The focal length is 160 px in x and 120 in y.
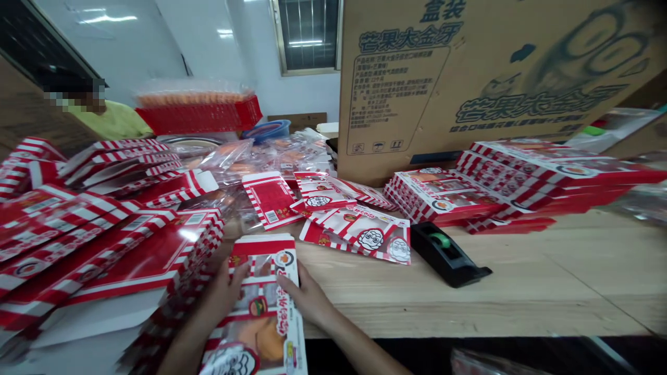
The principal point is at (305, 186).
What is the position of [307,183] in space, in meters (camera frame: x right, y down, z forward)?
(0.005, -0.012, 0.511)

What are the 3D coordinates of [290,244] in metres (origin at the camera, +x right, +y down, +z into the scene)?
(-0.033, 0.171, 0.363)

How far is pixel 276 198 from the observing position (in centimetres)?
48.1

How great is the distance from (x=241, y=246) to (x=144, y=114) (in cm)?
83.5

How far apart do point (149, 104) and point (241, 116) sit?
34.3cm

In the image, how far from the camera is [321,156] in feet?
2.454

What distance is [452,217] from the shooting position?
36.5cm

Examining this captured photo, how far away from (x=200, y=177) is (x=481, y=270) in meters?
0.707

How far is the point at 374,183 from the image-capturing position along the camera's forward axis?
23.43 inches

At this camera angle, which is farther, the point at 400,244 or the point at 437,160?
the point at 437,160

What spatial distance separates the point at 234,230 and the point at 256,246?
179mm

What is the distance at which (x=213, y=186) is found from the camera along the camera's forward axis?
0.456 m

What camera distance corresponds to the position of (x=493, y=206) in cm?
35.4

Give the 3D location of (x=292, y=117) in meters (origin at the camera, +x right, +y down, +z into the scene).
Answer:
(-0.145, -1.039, 1.855)

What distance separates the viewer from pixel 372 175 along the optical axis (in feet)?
1.844

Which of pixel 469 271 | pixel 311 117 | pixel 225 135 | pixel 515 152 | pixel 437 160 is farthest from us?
pixel 311 117

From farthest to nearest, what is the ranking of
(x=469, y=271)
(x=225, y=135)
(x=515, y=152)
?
1. (x=225, y=135)
2. (x=515, y=152)
3. (x=469, y=271)

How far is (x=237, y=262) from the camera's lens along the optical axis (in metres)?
0.314

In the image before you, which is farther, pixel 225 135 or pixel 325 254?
pixel 225 135

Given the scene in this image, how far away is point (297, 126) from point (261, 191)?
1.730 metres

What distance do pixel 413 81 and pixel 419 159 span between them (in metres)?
0.279

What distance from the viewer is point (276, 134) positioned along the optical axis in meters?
0.871

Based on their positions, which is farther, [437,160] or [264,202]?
[437,160]
